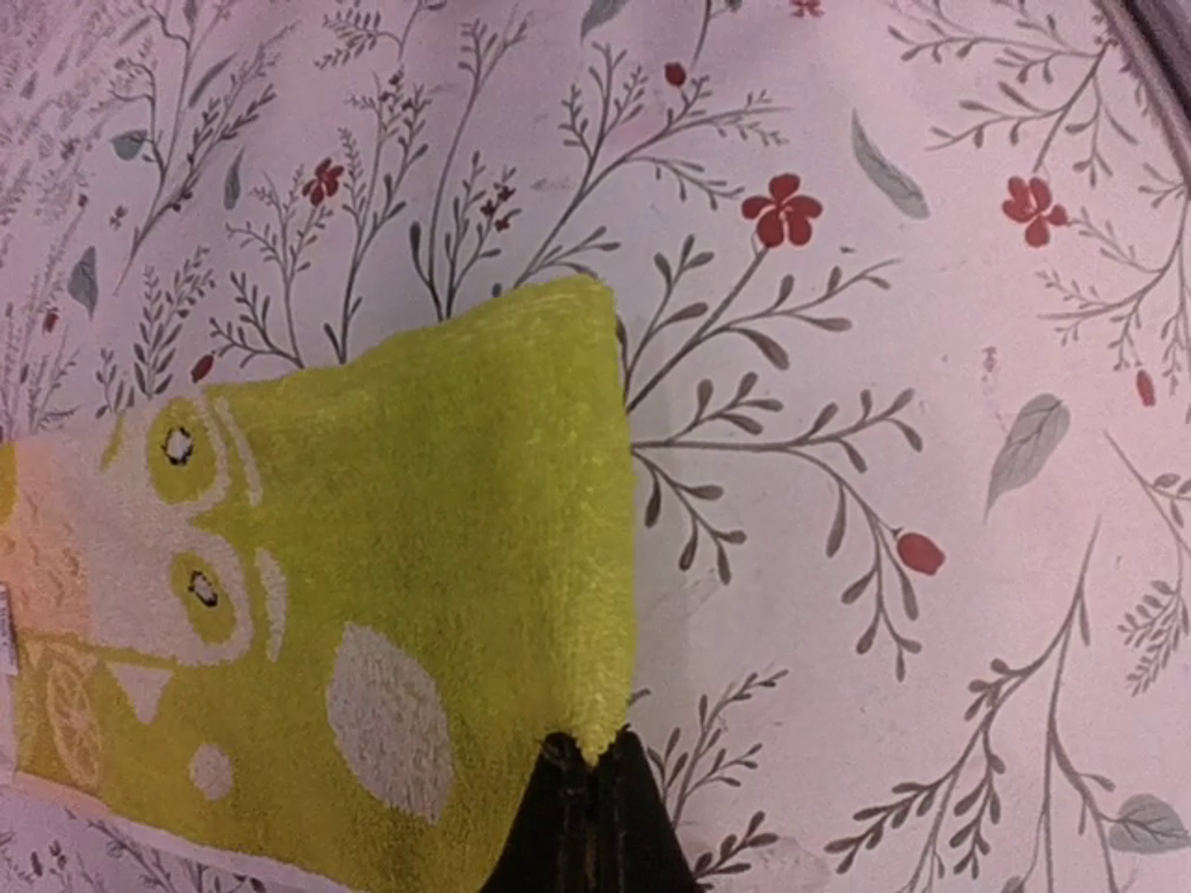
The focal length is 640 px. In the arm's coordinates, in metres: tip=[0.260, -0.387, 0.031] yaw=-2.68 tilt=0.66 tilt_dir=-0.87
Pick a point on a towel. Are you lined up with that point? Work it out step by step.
Towel: at (317, 599)
Where the gripper would land, going straight down: (615, 720)
Offset right in the picture ≈ -0.061 m
Offset up in the picture ≈ 0.023 m
Picture right, in the arm's axes = (cos(yaw), sin(yaw)) = (cos(-2.68), sin(-2.68)) = (-0.895, -0.445)
Picture up, in the arm's axes = (-sin(yaw), cos(yaw)) = (0.445, -0.895)
Move = offset right × picture right + offset up × picture up = -0.061 × (-0.895, -0.445) + 0.023 × (0.445, -0.895) = (0.065, 0.007) m
Target = tip + move = (0.260, -0.387) + (0.065, 0.007) = (0.325, -0.380) m
Length of the move = √(0.065² + 0.007²) = 0.065 m
Lined up (within 0.02 m)? 0.065 ≥ 0.02, so no
